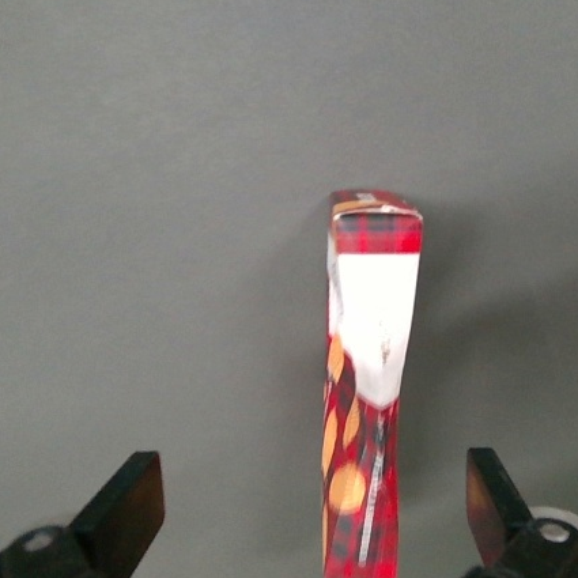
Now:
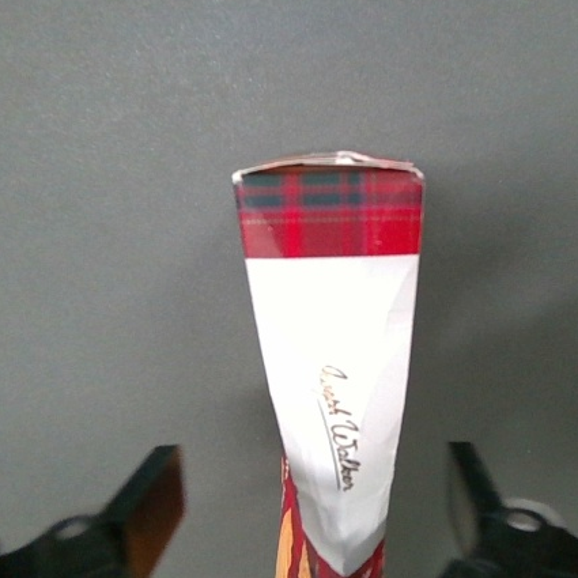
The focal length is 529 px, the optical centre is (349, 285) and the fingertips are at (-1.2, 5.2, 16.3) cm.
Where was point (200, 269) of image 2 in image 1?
[277, 264]
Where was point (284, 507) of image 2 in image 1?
[330, 407]
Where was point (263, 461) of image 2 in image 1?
[305, 399]
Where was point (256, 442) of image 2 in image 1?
[302, 387]
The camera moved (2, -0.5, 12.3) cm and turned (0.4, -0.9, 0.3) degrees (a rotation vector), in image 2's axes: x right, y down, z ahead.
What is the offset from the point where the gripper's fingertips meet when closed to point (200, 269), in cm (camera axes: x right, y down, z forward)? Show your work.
In image 1: (277, 264)
Lens distortion: small
Corrected for the turn = (277, 264) rotated by (-0.4, 0.9, -0.3) degrees = (285, 268)
Disparity in x = 285 − 200 = 85 px
Pixels from centre = 285 − 349 = -64 px
Depth = (focal length × move right − pixels from centre × move ahead) ÷ disparity = (529 × 2 − (-64) × 12.3) ÷ 85 = (1058 − (-787.2)) ÷ 85 = 1845.2 ÷ 85 = 21.7 cm
Right of the camera = (x − centre x) × depth ÷ focal length = (200 − 349) × 21.7 ÷ 529 = -6.1 cm
Down from the camera = (y − centre y) × depth ÷ focal length = (269 − 285) × 21.7 ÷ 529 = -0.7 cm
Offset = (right, down, depth) − fingertips = (-6.1, -0.7, 21.7) − (-1.2, 5.2, 16.3) = (-4.9, -5.9, 5.4) cm
Between the fingers? no
